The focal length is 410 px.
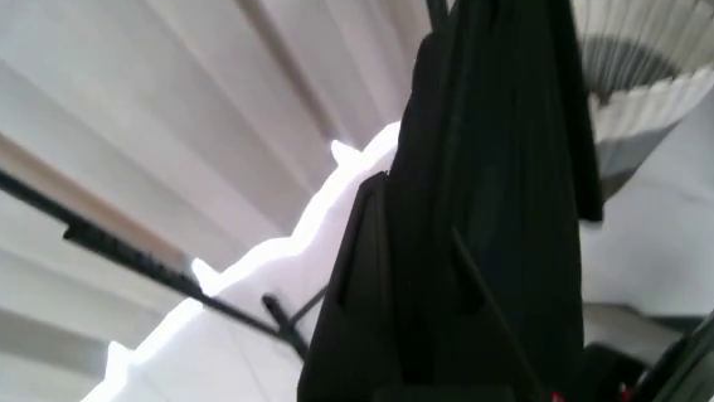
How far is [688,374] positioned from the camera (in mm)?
293

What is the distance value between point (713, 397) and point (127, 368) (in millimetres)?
1457

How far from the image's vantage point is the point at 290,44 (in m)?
1.098

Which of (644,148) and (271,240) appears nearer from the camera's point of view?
(644,148)

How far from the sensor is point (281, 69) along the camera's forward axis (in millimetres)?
1124

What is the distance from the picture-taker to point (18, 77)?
2.583ft

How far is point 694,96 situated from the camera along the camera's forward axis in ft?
2.403

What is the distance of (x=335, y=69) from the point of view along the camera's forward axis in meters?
1.227

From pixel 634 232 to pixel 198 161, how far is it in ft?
3.774

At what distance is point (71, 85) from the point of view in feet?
2.763

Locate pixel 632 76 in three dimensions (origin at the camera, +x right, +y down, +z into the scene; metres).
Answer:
(0.681, -0.308, 1.003)

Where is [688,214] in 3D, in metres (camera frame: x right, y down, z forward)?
(0.824, 0.035, 1.012)

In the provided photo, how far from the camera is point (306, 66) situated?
1164 millimetres

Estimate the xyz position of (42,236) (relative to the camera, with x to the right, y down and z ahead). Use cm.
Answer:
(-76.4, 8.6, 98.7)

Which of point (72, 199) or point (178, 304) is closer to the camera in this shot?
point (72, 199)

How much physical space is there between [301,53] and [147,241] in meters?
0.699

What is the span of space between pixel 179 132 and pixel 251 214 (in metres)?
0.371

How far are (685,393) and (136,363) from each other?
1.420 meters

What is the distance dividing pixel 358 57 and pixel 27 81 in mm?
815

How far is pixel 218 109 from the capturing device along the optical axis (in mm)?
1065
